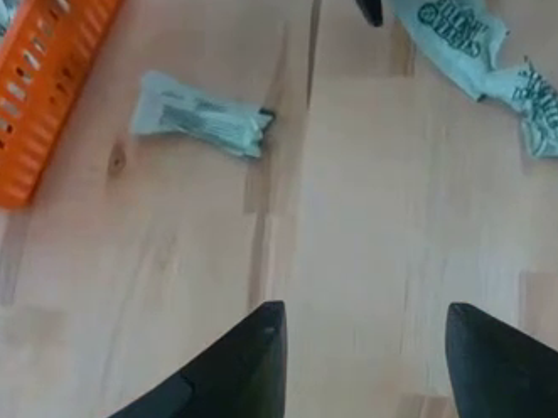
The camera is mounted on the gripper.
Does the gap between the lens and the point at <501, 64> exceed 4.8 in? yes
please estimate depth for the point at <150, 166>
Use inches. 9.6
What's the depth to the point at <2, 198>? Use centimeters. 23.1
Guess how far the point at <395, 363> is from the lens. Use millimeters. 197
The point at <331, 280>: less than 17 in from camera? yes
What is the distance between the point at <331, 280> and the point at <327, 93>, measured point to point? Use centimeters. 8.1
